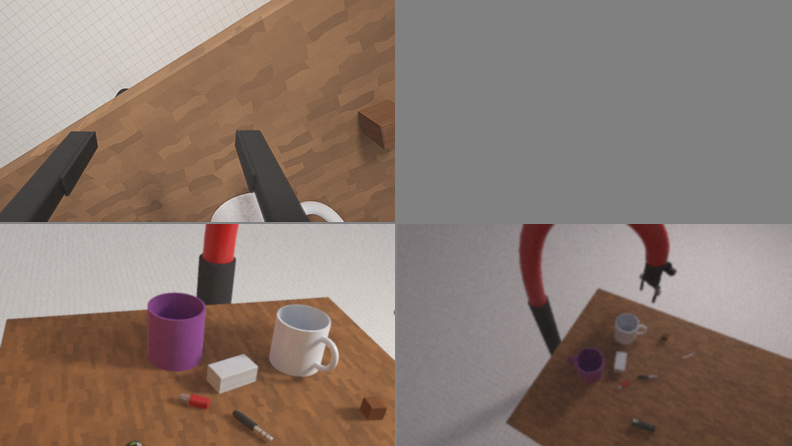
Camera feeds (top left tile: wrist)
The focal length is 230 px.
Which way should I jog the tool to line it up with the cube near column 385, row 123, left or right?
right
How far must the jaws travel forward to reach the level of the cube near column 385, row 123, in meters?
0.047
